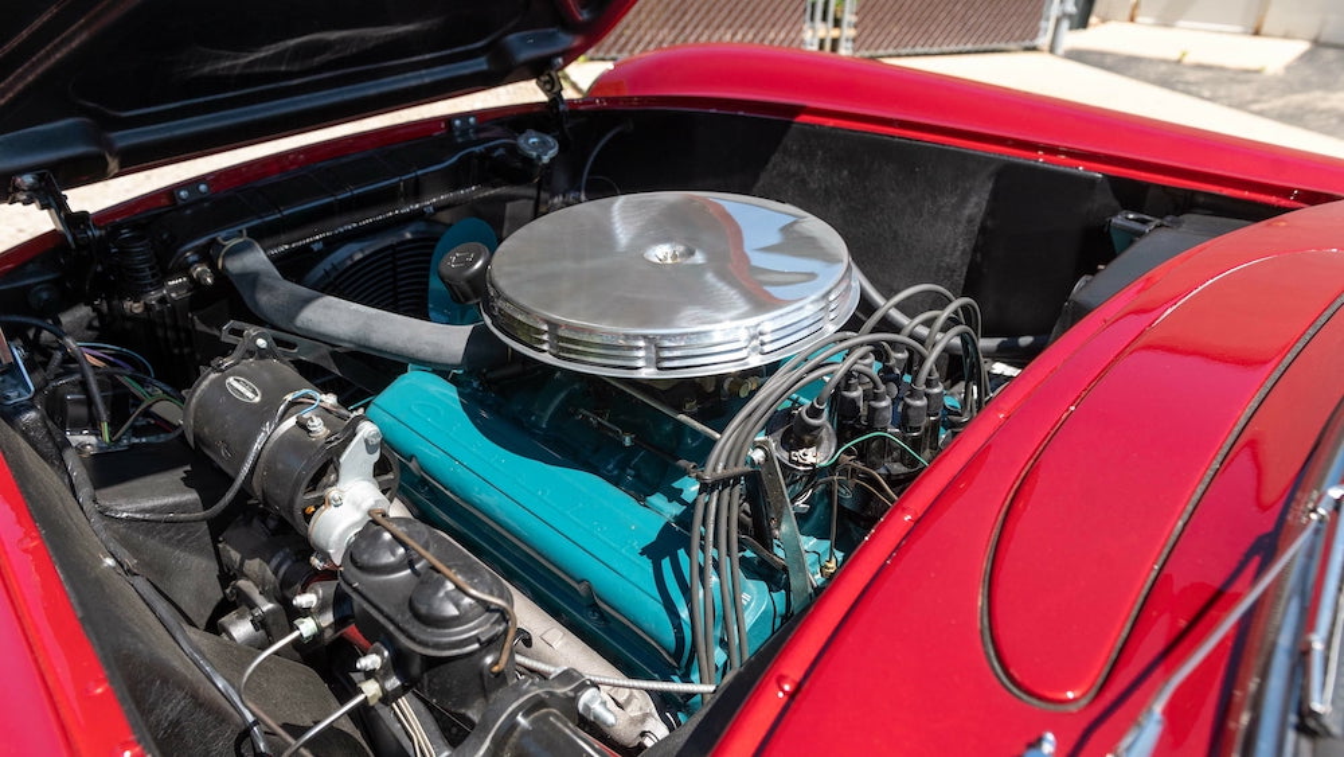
Q1. How far should the jaws open to grab the metal rod located at x=664, y=409? (in meters) Leave out the unit.
A1. 0.008

Q2. How far should the jaws open to grab the black rubber hose located at x=352, y=317? (in meters) Leave out the unit.
A2. 0.044

Q3. Whats the length of the chrome air cleaner lid located at x=671, y=284
(in meters) Leave out the unit.
A3. 0.344

